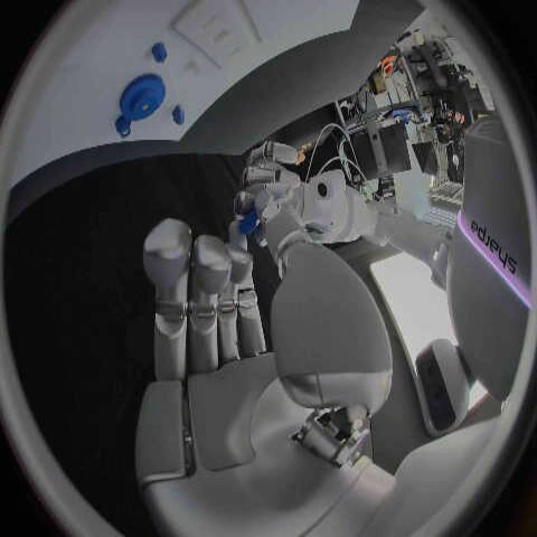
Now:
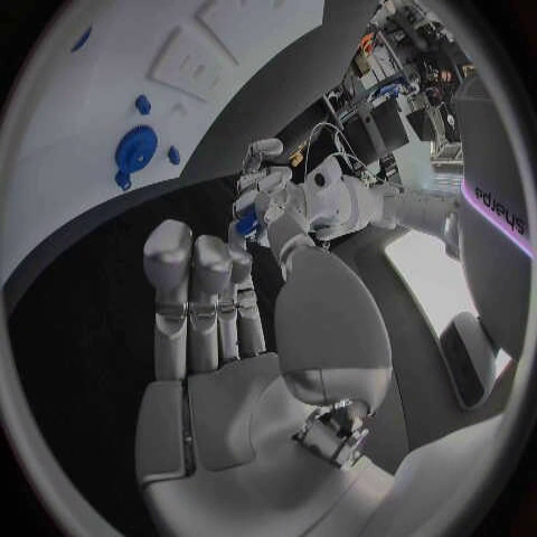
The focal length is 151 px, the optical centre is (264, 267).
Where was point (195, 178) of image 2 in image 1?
[195, 147]
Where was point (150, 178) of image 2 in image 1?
[150, 132]
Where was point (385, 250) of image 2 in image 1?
[371, 266]
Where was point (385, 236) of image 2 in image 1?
[373, 253]
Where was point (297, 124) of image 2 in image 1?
[305, 123]
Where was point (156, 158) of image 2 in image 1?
[160, 112]
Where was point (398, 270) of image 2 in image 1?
[381, 288]
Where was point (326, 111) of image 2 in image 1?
[335, 117]
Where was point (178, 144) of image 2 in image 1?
[185, 105]
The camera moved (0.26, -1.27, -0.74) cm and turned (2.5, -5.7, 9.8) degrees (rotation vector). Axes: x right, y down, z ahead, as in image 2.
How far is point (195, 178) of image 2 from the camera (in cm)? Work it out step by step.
Match in image 1: (195, 147)
Lens distortion: too large to triangulate
Estimated depth ~ 37.9 cm
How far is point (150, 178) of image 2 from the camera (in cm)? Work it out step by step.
Match in image 1: (150, 132)
Lens distortion: too large to triangulate
Estimated depth ~ 21.1 cm
